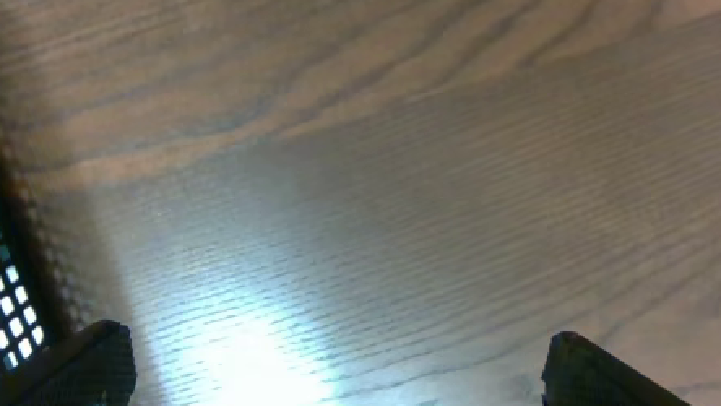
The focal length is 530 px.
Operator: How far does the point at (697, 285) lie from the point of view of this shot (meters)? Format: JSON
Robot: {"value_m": 0.333}
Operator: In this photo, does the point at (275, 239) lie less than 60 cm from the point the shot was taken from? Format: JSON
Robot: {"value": true}
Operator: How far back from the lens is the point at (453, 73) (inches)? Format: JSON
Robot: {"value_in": 11.6}
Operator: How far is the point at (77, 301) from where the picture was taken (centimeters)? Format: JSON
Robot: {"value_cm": 30.5}
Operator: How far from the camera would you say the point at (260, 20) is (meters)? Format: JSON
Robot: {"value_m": 0.281}
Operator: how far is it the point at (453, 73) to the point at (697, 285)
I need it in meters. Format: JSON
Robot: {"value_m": 0.200}
